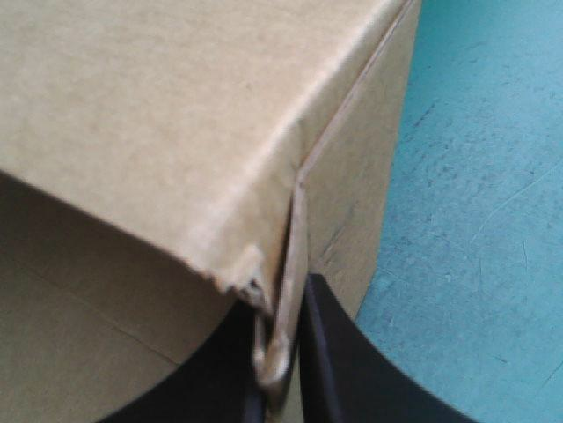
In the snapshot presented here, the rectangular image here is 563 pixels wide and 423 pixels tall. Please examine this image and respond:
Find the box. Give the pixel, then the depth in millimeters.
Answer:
(157, 106), 96 millimeters

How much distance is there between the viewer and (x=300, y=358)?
10.2 cm

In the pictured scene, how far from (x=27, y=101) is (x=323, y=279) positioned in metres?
0.082

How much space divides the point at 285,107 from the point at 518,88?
28.7cm

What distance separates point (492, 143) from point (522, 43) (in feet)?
0.337

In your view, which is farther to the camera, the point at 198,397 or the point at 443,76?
the point at 443,76

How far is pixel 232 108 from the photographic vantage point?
9.4 centimetres

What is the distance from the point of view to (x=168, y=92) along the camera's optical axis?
0.320 feet

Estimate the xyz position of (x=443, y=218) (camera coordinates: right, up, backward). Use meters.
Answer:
(0.101, -0.017, -0.271)

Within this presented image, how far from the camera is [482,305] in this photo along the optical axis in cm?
24.0

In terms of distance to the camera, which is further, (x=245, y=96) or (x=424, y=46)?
(x=424, y=46)

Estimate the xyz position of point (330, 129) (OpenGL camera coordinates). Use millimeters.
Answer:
(12, 15, -108)

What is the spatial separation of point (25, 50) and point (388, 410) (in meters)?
0.108

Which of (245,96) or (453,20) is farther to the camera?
(453,20)

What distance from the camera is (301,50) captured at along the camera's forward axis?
10.3cm

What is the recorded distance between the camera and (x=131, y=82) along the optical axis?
100 millimetres

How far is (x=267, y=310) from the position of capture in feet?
0.287

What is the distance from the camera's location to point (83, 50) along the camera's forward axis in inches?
4.13
